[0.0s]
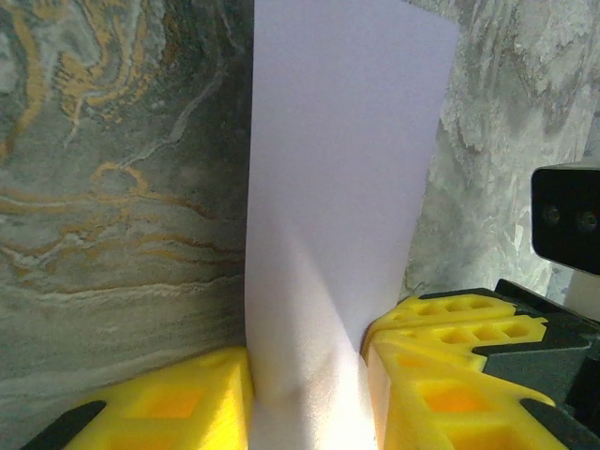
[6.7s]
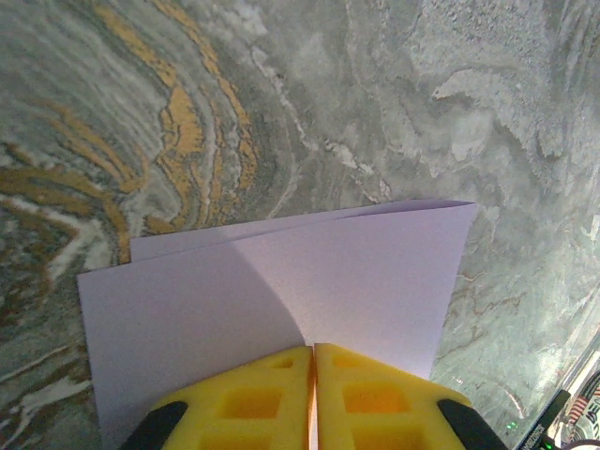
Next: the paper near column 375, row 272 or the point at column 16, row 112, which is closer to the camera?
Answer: point at column 16, row 112
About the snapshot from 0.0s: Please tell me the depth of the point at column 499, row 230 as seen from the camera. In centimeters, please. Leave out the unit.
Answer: 25.8
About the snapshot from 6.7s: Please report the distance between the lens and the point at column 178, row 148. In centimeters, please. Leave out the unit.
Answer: 5.7
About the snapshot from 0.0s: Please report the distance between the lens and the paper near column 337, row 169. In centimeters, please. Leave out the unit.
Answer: 8.1
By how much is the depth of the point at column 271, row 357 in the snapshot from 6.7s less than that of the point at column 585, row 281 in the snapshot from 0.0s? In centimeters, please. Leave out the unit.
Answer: 7.4
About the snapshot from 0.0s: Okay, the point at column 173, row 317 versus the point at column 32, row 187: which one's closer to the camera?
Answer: point at column 32, row 187
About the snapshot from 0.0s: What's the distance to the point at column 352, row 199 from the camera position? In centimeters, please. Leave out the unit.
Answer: 8.6
